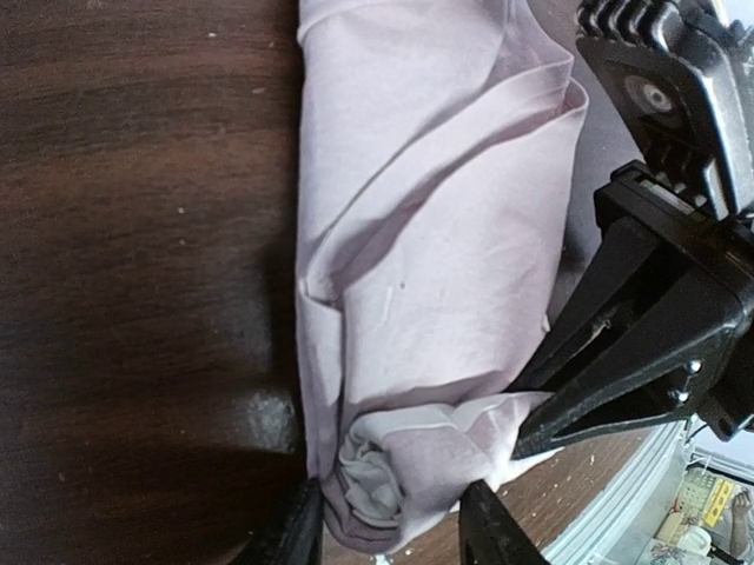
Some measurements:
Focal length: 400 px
> How distant is the pink fabric @ x=445, y=106 from the gripper fingertips? Measure in mm.
about 104 mm
